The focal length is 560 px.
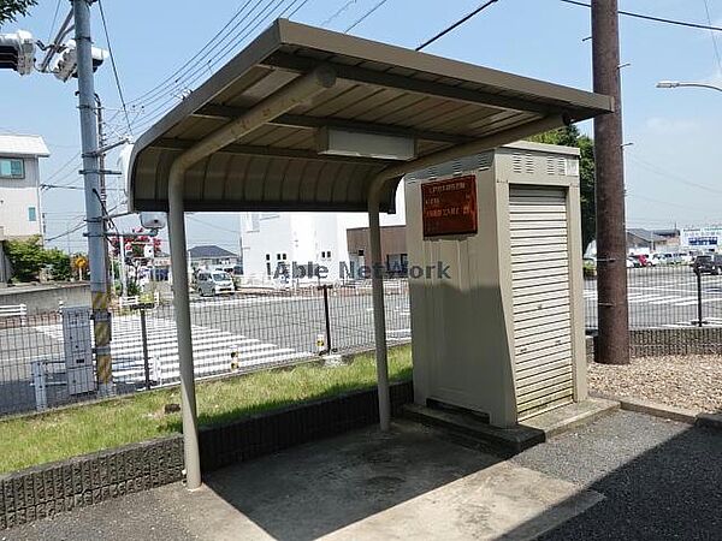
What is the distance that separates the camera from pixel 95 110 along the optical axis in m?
7.35

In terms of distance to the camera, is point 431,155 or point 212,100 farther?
point 431,155

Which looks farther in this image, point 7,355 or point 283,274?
point 283,274

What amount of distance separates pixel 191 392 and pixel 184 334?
44cm

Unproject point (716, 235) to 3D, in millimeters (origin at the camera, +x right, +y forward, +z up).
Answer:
(34233, 54219, 3417)

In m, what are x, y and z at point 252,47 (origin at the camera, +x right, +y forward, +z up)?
(-0.48, 2.46, 0.98)

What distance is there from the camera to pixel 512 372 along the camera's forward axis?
4.67 m

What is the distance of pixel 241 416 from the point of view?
15.6ft

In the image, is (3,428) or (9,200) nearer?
(3,428)

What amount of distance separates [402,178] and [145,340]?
4106 millimetres

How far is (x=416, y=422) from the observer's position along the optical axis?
5.28m

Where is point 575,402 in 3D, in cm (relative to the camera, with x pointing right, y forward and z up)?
(204, 535, -125)

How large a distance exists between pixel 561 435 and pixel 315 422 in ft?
6.88

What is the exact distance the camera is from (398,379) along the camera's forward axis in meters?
5.72

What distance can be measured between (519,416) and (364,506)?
182cm

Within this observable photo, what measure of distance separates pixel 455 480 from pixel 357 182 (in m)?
2.68

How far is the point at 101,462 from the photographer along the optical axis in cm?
387

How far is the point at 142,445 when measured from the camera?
406 cm

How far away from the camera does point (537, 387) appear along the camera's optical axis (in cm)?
501

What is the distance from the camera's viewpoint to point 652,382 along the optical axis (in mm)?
5961

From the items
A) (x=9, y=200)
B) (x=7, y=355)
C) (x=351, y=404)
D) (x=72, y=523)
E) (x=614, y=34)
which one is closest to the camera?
(x=72, y=523)

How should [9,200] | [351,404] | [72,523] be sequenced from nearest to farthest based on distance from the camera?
1. [72,523]
2. [351,404]
3. [9,200]

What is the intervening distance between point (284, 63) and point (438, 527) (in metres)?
2.73
